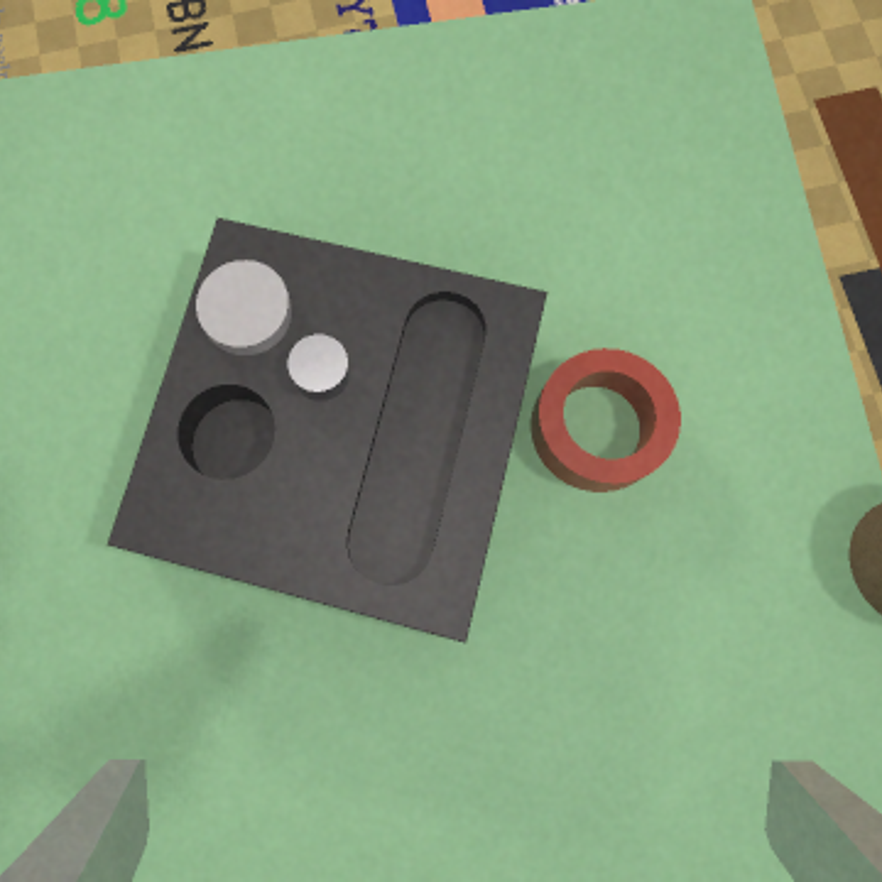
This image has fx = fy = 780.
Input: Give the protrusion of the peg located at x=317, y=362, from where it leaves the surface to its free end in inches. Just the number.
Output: 0.4
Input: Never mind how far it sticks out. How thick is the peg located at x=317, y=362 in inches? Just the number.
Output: 0.8
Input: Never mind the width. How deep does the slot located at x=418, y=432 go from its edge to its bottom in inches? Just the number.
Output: 0.3
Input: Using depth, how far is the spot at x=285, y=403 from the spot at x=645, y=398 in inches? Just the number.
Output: 5.0
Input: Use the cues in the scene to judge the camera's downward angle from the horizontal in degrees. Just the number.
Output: 77
